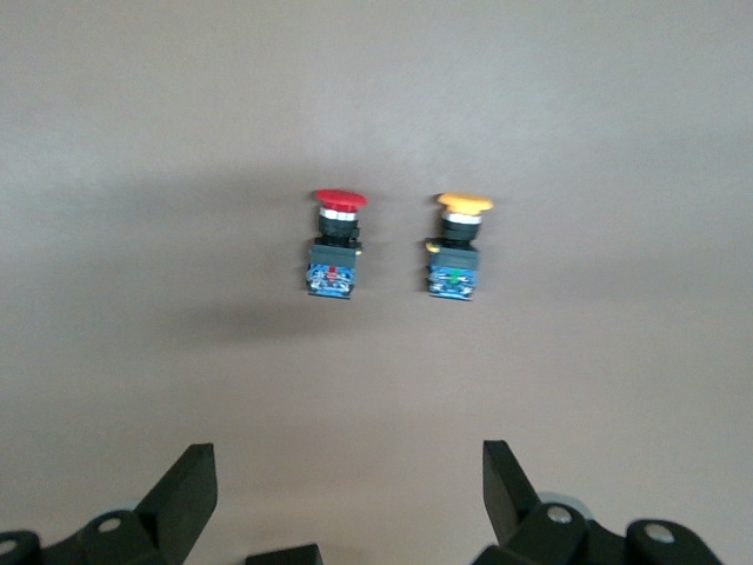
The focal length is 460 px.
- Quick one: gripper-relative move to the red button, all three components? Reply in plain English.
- 1.4 cm left, 10.0 cm up and 17.0 cm forward.
